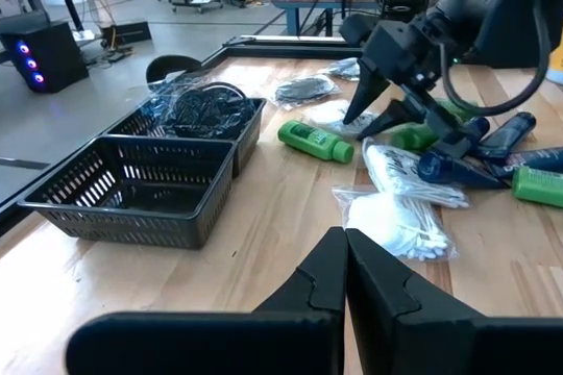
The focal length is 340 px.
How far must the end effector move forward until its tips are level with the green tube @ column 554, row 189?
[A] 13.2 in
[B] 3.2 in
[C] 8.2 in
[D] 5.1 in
C
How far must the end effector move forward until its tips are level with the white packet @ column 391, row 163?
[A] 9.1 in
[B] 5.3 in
A
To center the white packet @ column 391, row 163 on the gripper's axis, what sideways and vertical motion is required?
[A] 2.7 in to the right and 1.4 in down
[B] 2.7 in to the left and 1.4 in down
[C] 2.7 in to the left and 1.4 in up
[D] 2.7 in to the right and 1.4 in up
A
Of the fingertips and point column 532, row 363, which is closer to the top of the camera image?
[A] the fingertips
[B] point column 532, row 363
A
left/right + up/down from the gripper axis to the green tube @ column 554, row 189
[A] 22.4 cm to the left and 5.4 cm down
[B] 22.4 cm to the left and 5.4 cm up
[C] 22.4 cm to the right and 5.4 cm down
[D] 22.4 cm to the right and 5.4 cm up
C
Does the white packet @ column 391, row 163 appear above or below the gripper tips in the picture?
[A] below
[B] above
B
